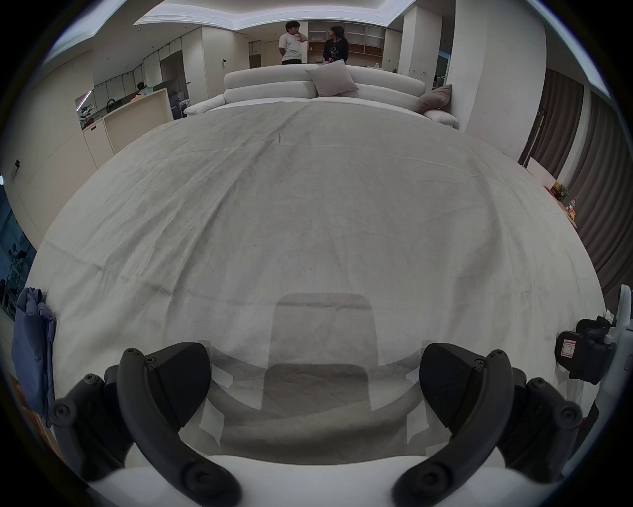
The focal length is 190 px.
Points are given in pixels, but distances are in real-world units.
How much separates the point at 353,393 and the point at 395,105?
2.26 metres

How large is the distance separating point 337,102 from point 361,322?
69.14 inches

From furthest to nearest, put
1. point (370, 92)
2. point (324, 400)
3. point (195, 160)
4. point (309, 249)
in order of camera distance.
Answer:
1. point (370, 92)
2. point (195, 160)
3. point (309, 249)
4. point (324, 400)

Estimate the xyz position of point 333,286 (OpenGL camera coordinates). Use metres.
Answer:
(0.015, -0.028, -0.161)

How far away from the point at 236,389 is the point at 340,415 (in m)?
0.06

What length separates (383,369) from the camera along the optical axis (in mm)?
97

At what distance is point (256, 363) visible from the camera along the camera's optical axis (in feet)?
0.32

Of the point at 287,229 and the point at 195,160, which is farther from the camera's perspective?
the point at 195,160

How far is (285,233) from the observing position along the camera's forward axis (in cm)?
19.0

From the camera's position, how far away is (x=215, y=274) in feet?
0.54

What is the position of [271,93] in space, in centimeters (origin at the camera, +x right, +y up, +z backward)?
(-49.9, 176.3, -152.3)

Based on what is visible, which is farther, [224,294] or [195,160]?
[195,160]

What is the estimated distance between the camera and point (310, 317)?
0.15 meters

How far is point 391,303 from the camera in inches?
4.80

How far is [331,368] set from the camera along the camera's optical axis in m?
0.10

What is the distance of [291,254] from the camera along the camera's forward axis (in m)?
0.18

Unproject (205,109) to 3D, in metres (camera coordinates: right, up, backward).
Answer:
(-1.164, 1.510, -1.337)

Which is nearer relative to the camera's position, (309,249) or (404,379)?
(404,379)

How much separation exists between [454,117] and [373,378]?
1968mm

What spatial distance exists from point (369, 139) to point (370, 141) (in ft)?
0.04

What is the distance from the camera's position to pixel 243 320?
143 millimetres

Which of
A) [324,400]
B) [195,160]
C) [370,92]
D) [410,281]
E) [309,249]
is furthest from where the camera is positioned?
[370,92]

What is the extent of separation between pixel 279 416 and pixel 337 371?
4.4 cm
